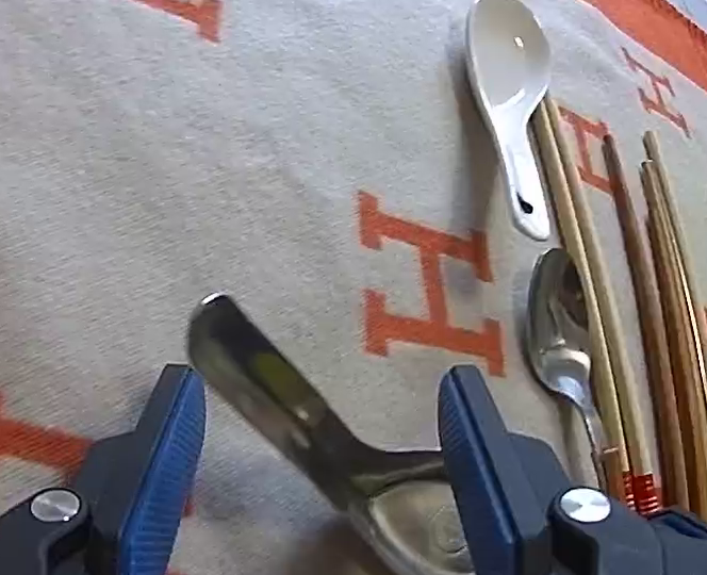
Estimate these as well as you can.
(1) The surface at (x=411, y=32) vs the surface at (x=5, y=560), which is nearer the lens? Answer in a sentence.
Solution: The surface at (x=5, y=560) sits closer.
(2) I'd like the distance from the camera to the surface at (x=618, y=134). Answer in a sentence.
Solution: Its depth is about 0.268 m.
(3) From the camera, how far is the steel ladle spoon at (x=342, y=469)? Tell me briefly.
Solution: 0.132 m or so.
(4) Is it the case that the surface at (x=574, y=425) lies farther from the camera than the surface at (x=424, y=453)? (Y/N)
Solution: Y.
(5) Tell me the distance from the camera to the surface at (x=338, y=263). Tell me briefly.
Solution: 0.162 m.
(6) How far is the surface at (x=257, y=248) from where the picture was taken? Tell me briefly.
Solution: Depth: 0.152 m.
